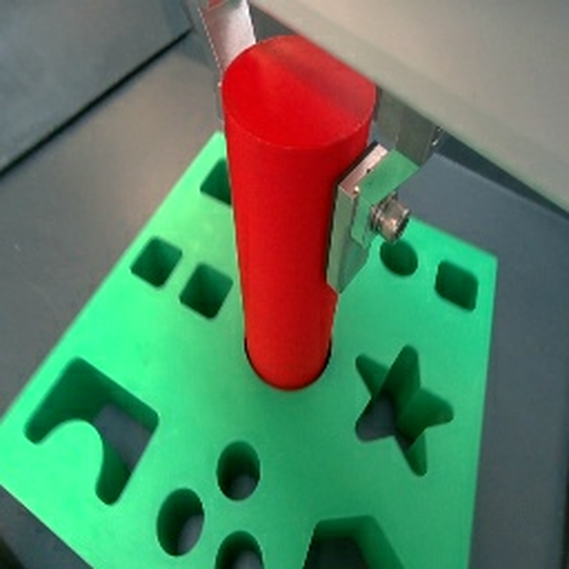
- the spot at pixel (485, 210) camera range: 13.2 inches
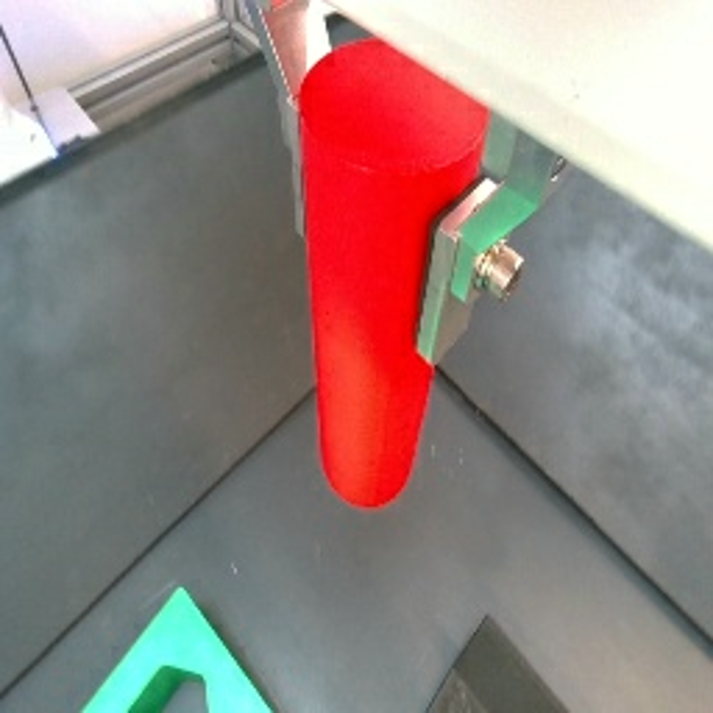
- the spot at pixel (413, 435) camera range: 8.1 inches
